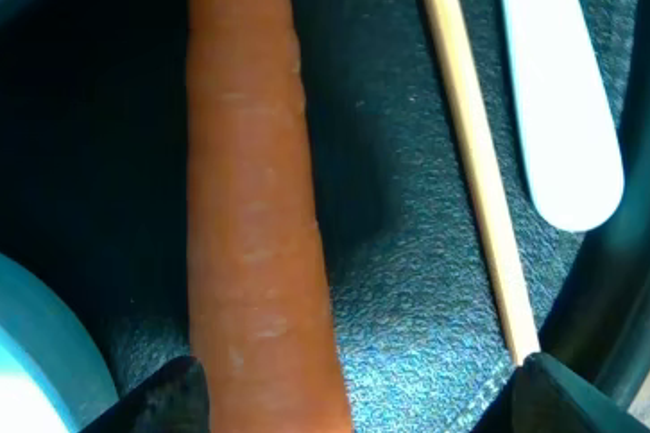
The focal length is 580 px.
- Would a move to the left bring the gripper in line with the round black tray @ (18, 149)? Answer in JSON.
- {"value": true}
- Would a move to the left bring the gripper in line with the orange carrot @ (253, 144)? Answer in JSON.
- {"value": true}
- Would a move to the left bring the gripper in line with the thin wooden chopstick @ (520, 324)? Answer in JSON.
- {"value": false}
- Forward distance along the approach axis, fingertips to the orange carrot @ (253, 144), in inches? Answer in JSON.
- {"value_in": 0.9}
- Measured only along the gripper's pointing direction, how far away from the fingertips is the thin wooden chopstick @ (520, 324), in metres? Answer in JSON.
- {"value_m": 0.033}
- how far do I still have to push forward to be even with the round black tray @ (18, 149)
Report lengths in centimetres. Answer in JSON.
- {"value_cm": 3.7}
